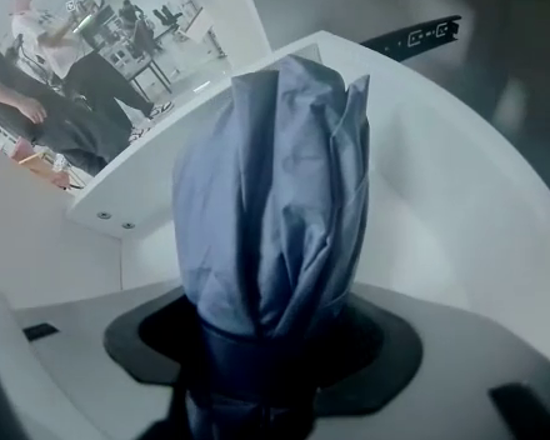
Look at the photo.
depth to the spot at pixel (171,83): 174.8 cm
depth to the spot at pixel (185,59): 190.0 cm
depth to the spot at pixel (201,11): 72.6 cm
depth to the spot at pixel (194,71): 165.3 cm
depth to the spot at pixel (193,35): 84.9 cm
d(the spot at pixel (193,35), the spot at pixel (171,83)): 122.1 cm
